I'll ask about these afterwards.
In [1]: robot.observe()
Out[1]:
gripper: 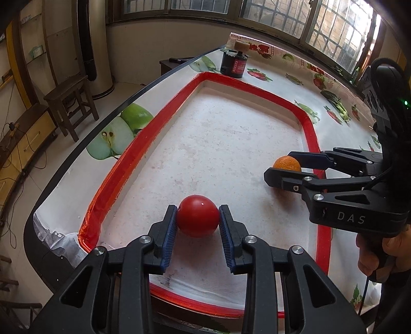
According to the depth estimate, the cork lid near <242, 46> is 10 inches from the camera.
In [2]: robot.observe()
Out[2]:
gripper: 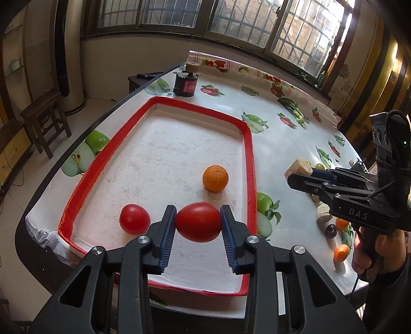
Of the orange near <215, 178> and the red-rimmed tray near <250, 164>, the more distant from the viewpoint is the red-rimmed tray.
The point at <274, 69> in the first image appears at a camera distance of 17 inches.
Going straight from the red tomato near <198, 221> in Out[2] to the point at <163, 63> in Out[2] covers 62 inches.
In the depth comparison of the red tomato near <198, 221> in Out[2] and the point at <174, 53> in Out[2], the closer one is the red tomato near <198, 221> in Out[2].
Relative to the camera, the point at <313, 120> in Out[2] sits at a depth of 23 inches.
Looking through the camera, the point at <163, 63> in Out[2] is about 49 inches away.
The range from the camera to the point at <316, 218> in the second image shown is 9 inches.
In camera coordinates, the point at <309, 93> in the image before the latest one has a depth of 15 inches.
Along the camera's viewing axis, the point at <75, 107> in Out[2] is 53 inches out.
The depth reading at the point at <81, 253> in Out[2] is 4 inches.
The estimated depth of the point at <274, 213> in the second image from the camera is 9 inches.
